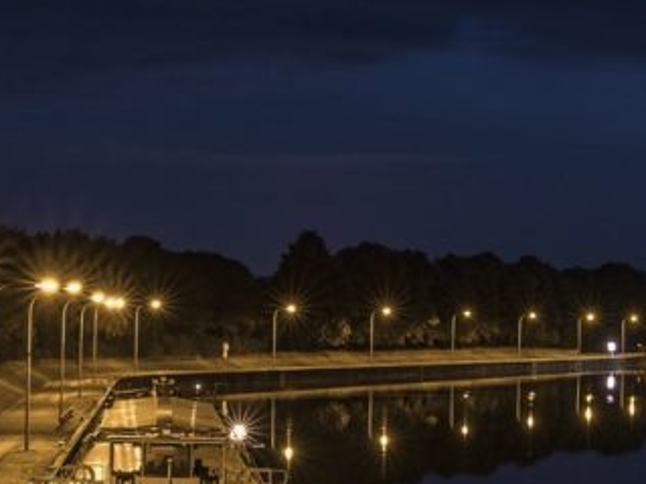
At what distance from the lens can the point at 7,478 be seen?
6372 centimetres

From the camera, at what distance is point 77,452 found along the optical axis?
242 ft

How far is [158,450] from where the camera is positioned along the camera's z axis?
56530 millimetres

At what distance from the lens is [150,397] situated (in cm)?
7847
